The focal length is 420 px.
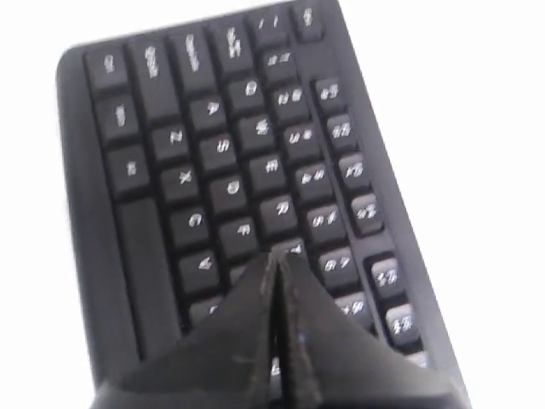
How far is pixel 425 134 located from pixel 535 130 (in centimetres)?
6.0

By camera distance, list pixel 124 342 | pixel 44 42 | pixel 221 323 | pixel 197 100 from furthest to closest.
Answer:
pixel 44 42 → pixel 197 100 → pixel 124 342 → pixel 221 323

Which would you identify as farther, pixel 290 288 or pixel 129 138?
pixel 129 138

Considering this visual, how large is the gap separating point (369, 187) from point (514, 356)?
10.5 cm

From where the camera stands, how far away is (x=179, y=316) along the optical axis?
17.1 cm

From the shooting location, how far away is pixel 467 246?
0.207 m

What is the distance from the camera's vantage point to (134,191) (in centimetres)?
18.1

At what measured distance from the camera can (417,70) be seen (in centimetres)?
22.5

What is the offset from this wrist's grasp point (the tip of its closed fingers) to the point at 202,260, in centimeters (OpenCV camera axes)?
(-3.1, -0.3, 5.6)

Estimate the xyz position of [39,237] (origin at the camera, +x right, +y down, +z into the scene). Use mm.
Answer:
(-104, 22, 189)

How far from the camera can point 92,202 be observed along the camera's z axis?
0.594ft

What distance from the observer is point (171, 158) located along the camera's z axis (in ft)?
0.605

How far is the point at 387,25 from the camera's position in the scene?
0.229 m

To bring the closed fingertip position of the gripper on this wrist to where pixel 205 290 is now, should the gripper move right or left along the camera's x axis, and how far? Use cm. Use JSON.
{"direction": "left", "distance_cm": 2.9}

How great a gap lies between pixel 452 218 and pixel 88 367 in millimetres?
181

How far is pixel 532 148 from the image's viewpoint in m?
0.221

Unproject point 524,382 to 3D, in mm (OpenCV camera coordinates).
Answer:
(116, 90, 194)

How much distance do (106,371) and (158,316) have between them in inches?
1.15

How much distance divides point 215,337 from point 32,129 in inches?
6.82

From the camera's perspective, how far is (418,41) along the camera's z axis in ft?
0.751

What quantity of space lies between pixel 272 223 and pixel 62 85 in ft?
0.376

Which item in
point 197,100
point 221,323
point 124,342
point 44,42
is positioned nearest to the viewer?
point 221,323

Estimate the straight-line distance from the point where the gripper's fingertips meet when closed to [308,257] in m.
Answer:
0.063

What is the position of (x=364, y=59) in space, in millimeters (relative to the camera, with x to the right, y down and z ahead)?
(49, -68, 224)

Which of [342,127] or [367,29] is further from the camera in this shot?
[367,29]

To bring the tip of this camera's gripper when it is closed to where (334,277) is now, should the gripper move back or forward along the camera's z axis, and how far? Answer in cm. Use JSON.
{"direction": "forward", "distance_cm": 5.8}
